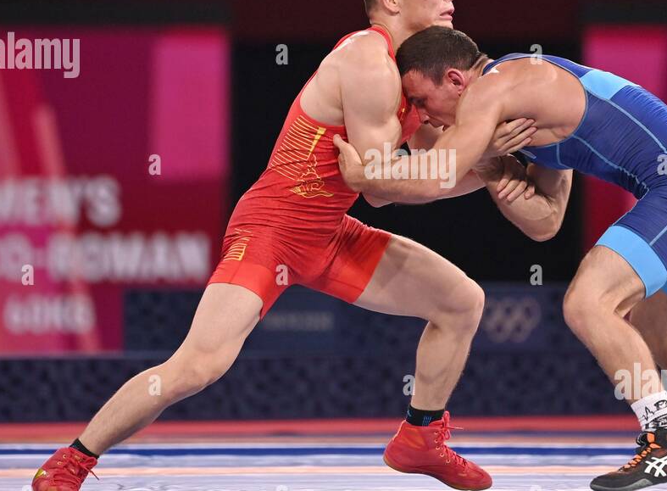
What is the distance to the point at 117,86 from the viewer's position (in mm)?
8450

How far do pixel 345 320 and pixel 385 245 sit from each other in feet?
9.48

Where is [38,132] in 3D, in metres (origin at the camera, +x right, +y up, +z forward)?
(-1.63, 0.63, 8.46)

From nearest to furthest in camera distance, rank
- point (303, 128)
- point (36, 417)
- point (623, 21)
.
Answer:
point (303, 128), point (36, 417), point (623, 21)

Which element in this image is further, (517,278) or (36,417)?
(517,278)

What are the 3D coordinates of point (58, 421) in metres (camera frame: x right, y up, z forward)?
(-1.25, -0.80, 6.97)

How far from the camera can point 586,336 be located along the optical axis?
3.91 meters

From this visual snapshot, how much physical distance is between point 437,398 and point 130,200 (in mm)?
4334

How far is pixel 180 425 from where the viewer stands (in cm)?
711

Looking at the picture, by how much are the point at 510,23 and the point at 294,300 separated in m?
2.78

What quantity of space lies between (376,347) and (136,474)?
2.48m

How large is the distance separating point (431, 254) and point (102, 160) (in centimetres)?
438

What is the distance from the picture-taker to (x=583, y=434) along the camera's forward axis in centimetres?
653

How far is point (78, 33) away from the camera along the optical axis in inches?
331

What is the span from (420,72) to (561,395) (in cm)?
326

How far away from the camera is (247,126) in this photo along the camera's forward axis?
8.98 meters

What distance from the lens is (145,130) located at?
8.47m

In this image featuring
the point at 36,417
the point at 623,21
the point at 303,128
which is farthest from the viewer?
the point at 623,21

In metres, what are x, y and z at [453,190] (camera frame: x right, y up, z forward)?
(0.35, 0.16, 4.34)

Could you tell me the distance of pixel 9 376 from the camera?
275 inches

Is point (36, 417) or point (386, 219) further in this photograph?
point (386, 219)

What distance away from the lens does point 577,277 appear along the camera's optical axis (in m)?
3.98
